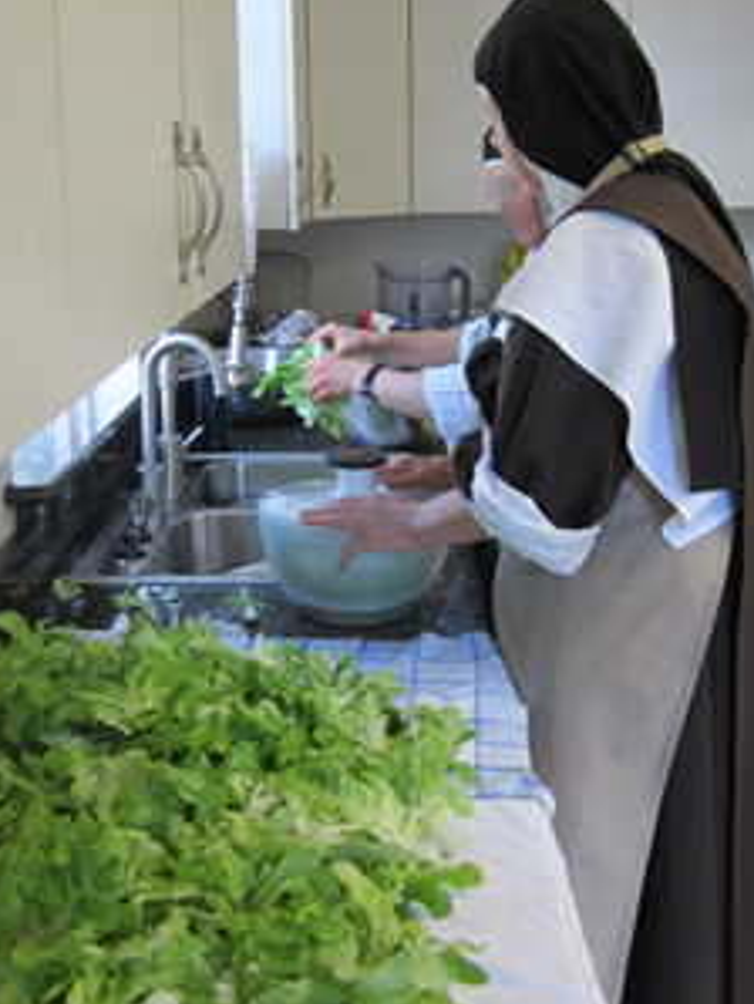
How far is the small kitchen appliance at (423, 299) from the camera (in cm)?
360.0
